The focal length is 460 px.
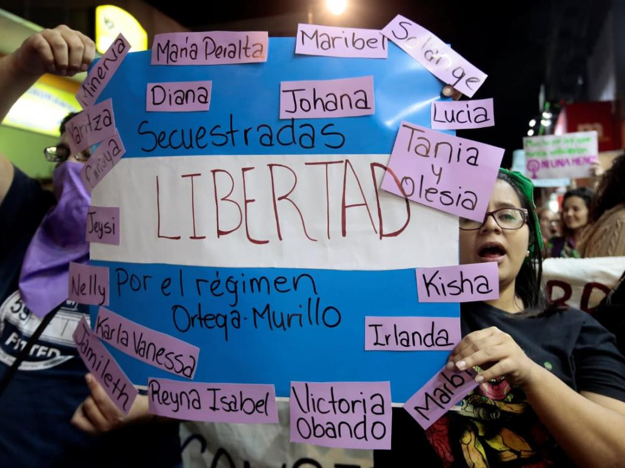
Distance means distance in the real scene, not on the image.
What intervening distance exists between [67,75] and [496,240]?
1055 mm

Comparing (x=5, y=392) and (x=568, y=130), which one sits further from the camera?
(x=568, y=130)

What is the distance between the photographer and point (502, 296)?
1.13 metres

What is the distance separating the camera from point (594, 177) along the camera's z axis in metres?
3.43

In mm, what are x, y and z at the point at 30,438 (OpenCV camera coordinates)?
(-663, 481, 1095)

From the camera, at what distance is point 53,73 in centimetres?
107

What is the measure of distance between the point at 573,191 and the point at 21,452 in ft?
12.5

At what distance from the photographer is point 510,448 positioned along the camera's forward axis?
986 mm

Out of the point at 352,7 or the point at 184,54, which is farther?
the point at 352,7

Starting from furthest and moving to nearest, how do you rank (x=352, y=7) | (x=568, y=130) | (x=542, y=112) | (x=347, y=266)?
(x=542, y=112), (x=568, y=130), (x=352, y=7), (x=347, y=266)

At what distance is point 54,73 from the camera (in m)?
1.07

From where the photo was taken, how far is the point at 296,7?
4191mm

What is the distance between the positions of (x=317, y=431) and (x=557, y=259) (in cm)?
130

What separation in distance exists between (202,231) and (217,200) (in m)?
0.07

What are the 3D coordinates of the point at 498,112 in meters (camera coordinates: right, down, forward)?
(5.08, -3.32, 12.44)

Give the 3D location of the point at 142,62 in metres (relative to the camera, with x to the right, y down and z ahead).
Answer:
(-0.36, -0.36, 0.98)

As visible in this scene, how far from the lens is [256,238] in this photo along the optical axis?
91cm

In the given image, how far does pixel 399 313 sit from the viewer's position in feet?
2.85

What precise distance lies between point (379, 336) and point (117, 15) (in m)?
3.46

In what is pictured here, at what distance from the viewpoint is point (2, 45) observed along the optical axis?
352cm

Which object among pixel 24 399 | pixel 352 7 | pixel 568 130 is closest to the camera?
pixel 24 399

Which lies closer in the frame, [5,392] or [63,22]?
[5,392]

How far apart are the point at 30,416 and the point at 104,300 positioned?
0.38 meters
